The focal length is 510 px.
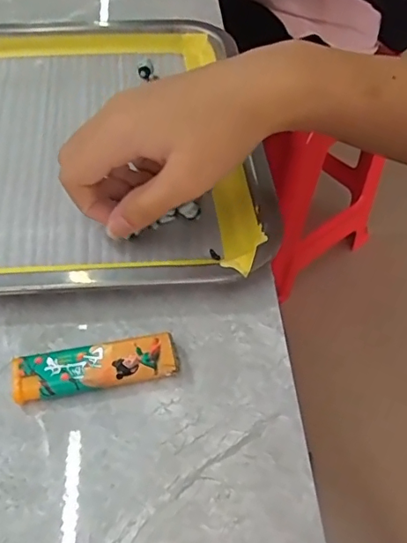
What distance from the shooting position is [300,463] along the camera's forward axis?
0.226m

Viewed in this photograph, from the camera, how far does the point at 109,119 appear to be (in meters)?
0.256

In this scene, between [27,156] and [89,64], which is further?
[89,64]

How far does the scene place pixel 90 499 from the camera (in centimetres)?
20.9

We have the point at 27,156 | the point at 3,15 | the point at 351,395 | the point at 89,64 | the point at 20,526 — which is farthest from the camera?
the point at 351,395

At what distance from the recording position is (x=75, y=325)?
260 mm

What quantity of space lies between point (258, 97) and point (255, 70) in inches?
0.50

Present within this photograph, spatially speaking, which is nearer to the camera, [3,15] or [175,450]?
[175,450]

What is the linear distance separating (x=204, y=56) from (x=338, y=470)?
1056 millimetres

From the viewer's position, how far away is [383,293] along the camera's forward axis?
1113 mm

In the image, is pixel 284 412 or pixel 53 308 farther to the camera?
pixel 53 308

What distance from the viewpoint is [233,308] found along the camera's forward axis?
274mm

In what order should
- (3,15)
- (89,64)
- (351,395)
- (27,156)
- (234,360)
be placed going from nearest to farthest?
(234,360) < (27,156) < (89,64) < (3,15) < (351,395)

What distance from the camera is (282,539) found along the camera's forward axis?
0.674 feet

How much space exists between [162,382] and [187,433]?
0.028 metres

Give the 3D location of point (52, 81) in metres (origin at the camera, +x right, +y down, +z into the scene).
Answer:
(-0.117, -0.146, 0.391)

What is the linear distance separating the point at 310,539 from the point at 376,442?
3.538 feet

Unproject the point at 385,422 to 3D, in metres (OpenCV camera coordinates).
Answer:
(0.417, 0.350, 1.179)

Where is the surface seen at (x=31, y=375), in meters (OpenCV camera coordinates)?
(-0.081, 0.049, 0.231)

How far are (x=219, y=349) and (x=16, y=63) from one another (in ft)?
0.954

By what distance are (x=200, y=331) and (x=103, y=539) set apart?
0.358 feet

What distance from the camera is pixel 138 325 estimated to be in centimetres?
26.4

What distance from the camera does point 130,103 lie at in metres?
0.254
